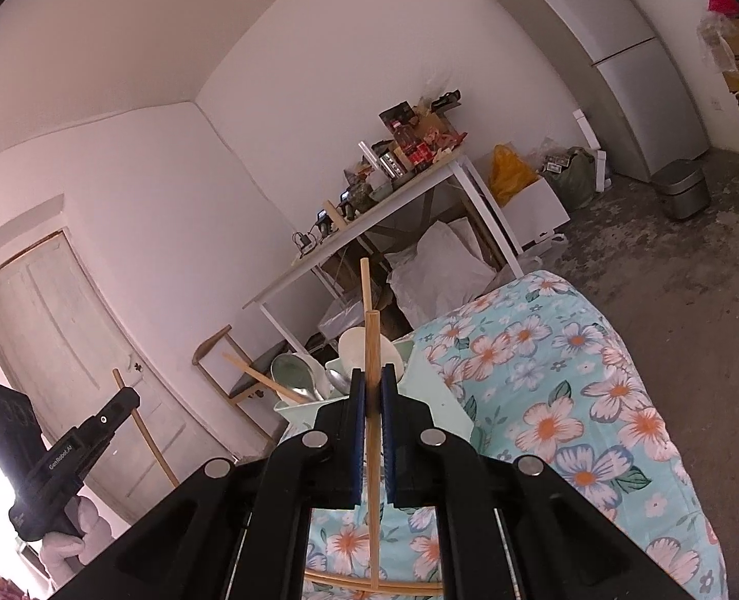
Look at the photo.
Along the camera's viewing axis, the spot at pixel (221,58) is 6.7 ft out.
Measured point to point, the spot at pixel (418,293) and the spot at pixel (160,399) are 5.4 ft apart.
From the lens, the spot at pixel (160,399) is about 5.0 ft away.
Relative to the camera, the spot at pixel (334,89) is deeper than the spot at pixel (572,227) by 1.6 ft.
